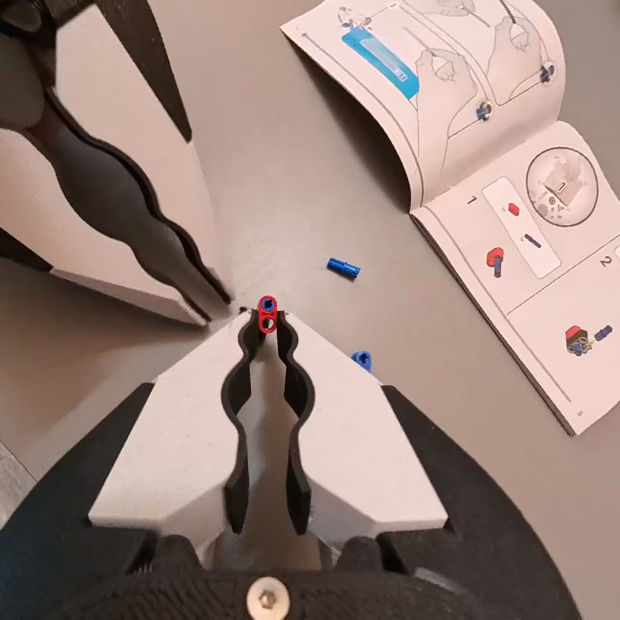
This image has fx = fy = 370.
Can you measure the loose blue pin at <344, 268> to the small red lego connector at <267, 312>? About 5.4 centimetres
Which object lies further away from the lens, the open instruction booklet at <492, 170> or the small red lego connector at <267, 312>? The open instruction booklet
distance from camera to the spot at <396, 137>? About 19.0 centimetres
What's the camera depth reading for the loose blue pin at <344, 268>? About 18.5 centimetres
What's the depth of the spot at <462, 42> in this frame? About 20.6 centimetres
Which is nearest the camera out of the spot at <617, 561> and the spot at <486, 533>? The spot at <486, 533>
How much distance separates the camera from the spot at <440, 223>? About 20.2 centimetres
